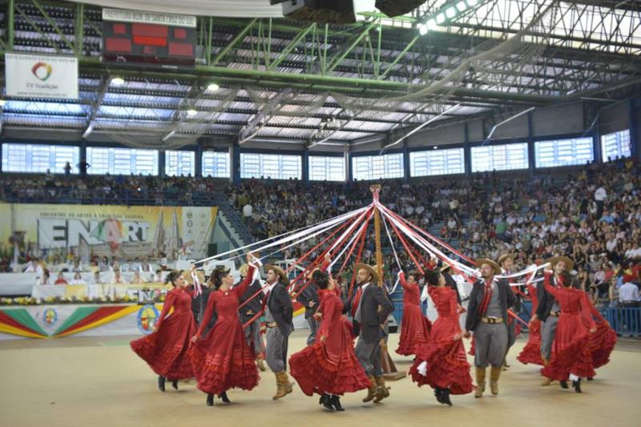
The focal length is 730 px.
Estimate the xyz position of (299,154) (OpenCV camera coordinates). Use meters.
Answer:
(-1.15, -3.20, 39.34)

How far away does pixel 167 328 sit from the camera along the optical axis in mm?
10430

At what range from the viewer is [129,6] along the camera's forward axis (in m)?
16.2

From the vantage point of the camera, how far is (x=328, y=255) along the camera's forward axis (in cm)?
1090

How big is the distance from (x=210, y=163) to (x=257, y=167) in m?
2.58

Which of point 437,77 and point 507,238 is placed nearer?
point 437,77

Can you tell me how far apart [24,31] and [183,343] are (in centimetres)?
1519

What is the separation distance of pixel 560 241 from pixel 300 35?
1088cm

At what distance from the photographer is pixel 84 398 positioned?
9570 mm

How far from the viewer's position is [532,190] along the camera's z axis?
104ft

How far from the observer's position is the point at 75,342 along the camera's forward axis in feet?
60.3

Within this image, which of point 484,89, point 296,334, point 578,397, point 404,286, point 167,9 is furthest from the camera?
point 484,89

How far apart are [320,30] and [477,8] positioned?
4567mm

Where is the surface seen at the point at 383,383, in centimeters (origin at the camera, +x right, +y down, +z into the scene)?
(78, 212, 908)

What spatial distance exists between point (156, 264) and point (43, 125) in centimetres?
1042

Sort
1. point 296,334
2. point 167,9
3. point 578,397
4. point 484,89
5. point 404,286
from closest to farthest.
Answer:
point 578,397 < point 404,286 < point 167,9 < point 296,334 < point 484,89

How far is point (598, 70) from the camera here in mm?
26219

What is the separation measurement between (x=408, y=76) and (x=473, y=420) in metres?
20.0

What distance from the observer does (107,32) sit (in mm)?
16562

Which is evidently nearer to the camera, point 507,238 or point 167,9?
point 167,9

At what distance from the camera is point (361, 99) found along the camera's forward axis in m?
20.2

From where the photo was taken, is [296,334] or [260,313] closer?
[260,313]

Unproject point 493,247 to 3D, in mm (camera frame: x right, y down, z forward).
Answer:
(6365, 1264, 26750)
